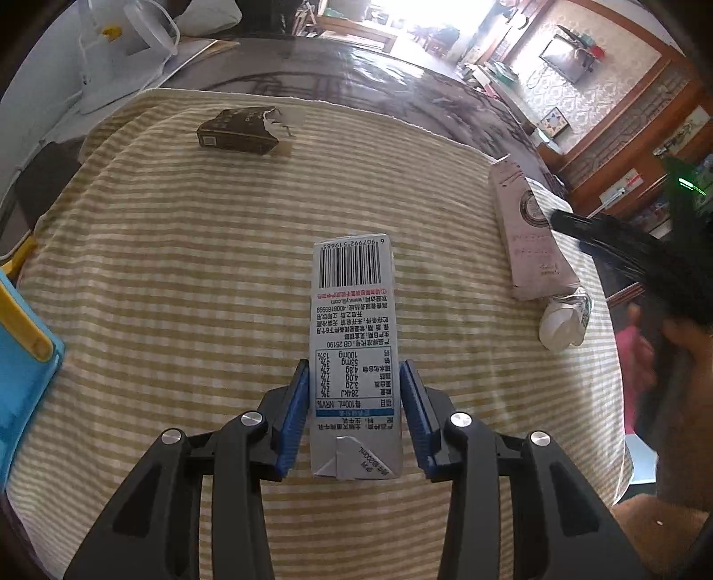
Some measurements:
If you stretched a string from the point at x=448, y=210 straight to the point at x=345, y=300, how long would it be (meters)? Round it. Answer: approx. 0.18 meters
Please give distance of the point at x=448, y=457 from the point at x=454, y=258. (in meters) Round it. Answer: approx. 0.19 meters
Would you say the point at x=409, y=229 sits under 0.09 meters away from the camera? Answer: no
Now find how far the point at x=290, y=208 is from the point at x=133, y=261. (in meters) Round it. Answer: approx. 0.12 meters
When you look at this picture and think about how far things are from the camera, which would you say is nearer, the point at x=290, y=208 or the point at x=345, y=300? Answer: the point at x=345, y=300
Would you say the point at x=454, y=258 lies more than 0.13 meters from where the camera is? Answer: yes
